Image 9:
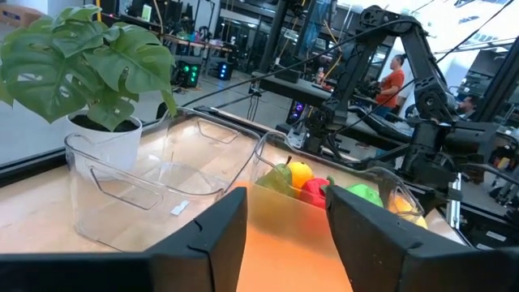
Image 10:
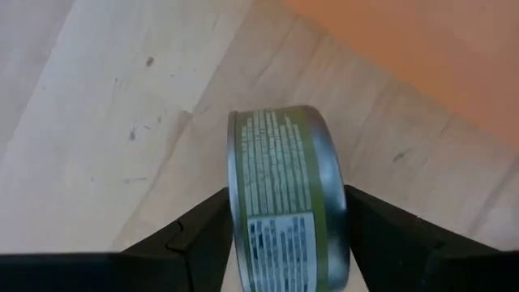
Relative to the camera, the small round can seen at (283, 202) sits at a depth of 3.2 inches.
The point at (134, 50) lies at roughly 6.1 inches from the camera.
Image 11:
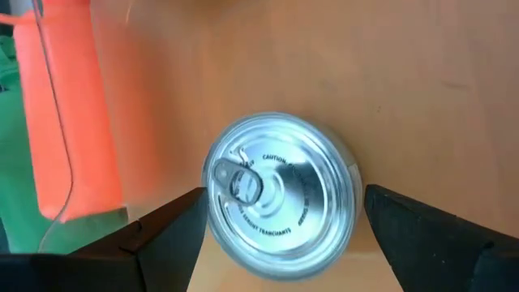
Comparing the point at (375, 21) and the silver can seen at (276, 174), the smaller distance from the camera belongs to the silver can seen at (276, 174).
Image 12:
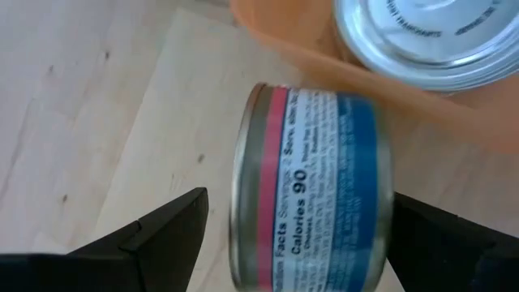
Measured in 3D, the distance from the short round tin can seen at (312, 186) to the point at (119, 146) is 6.2 inches.
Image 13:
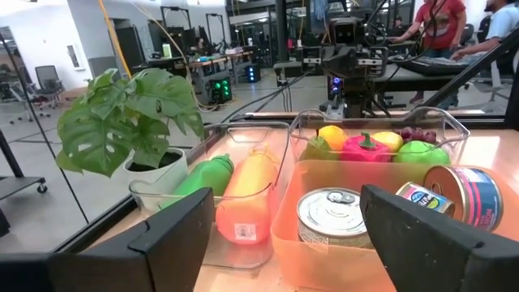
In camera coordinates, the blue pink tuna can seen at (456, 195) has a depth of 11.4 inches.
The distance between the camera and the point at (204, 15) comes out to 182.9 inches.
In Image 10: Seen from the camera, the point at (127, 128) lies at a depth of 6.3 inches.
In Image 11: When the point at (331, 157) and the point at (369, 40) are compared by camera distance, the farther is the point at (369, 40).
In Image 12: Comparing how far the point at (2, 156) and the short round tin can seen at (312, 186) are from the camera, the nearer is the short round tin can seen at (312, 186).
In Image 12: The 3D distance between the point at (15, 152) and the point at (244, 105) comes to 7.5 inches.
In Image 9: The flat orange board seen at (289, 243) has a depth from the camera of 14.9 inches.
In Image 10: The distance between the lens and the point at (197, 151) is 6.3 inches.
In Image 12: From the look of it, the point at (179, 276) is 3.1 inches from the camera.
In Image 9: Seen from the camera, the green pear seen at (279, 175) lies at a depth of 15.1 inches.
